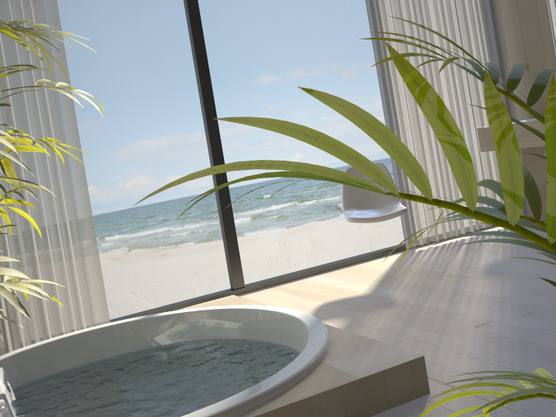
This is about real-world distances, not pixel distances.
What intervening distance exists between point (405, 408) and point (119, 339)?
1.64 metres

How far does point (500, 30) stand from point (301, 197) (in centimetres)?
1021

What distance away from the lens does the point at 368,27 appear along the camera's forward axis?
15.1m

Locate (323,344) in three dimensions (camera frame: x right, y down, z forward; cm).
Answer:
(16, 48, 247)

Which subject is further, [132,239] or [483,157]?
[132,239]

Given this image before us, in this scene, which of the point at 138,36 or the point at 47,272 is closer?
the point at 47,272

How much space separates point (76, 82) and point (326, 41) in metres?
5.47

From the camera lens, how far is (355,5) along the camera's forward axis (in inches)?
594

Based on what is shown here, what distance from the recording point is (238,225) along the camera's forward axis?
15.0 meters

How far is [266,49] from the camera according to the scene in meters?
14.9

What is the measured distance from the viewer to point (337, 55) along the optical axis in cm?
1511

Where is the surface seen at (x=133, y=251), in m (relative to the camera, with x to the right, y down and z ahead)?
(-2.99, 0.88, 14.38)

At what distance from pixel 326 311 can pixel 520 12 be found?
294 centimetres

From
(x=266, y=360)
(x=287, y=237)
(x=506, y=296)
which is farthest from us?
(x=287, y=237)

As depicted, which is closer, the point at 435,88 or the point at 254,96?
the point at 435,88

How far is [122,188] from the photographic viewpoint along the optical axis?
1426 centimetres

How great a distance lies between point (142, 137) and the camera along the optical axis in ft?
47.1

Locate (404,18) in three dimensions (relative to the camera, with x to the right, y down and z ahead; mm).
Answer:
(903, -1360, 4784)

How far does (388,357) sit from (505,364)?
44cm

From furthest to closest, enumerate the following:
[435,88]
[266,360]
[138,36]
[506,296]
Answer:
1. [138,36]
2. [435,88]
3. [506,296]
4. [266,360]

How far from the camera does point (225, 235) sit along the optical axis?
432 centimetres

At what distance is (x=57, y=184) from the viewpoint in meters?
3.74

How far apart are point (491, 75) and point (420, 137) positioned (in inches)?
159
